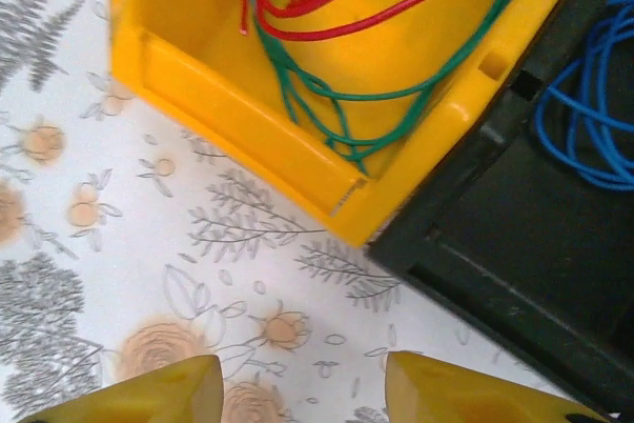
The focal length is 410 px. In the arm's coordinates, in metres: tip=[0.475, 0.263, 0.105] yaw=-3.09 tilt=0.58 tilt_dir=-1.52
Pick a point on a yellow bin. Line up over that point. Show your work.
Yellow bin: at (184, 55)
Where the gripper would land: (302, 328)
Offset right in the picture ≈ -0.042 m
Offset up in the picture ≈ 0.100 m
Picture right, in the arm's axes = (cos(yaw), sin(yaw)) = (cos(-3.09), sin(-3.09)) = (-0.999, -0.052)
Picture up, in the arm's axes = (-sin(yaw), cos(yaw)) = (0.052, -0.999)
Move = offset right · picture right + offset up · picture up = -0.042 · (-0.999, -0.052) + 0.100 · (0.052, -0.999) = (0.047, -0.098) m
New position = tip + move = (0.475, 0.263) + (0.047, -0.098) = (0.522, 0.165) m
Distance to move = √(0.047² + (-0.098)²) = 0.109 m
Lined up before moving (within 0.02 m)? 0.109 ≥ 0.02, so no
